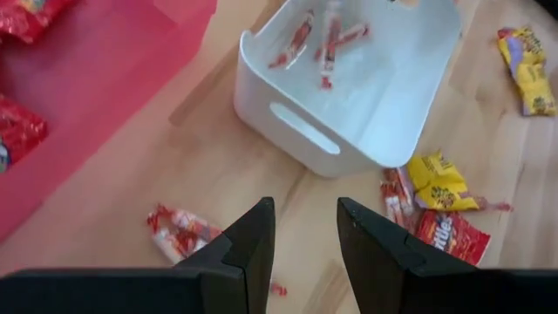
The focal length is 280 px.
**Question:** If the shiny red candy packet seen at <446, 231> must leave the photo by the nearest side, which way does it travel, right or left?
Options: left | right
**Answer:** right

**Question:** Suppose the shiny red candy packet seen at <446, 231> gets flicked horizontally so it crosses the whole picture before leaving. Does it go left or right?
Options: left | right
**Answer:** left

